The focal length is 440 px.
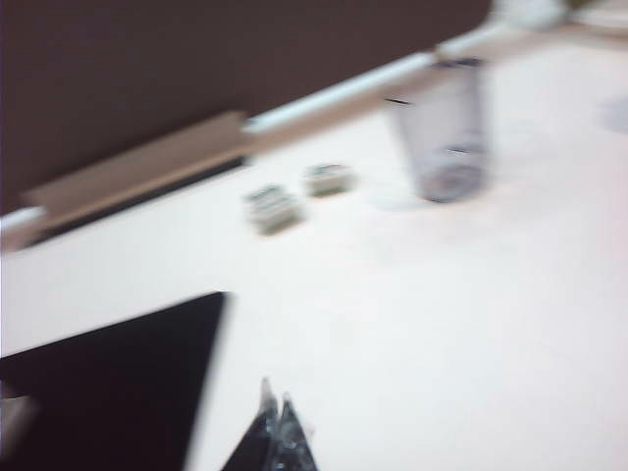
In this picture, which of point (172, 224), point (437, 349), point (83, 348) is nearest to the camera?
point (437, 349)

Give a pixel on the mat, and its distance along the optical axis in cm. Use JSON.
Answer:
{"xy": [109, 384], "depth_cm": 35.0}

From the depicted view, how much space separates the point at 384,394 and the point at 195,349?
0.525 ft

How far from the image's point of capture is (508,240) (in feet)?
1.079

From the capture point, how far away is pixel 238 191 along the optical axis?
0.573 meters

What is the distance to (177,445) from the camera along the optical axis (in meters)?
0.279

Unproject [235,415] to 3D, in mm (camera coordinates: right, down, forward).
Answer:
(-53, 115, 285)

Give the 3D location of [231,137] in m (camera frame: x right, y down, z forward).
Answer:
(-0.140, -0.152, 0.706)

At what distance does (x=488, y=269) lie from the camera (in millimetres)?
314

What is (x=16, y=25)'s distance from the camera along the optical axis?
0.627 m

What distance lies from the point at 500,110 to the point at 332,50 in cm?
30.0

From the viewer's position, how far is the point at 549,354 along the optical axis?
0.246m

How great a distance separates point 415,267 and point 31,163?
0.690 m

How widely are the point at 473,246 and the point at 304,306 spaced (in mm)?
137

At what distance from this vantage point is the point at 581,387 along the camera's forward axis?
0.225 m

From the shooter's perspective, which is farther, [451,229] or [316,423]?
[451,229]

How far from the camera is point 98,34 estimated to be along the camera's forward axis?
645mm
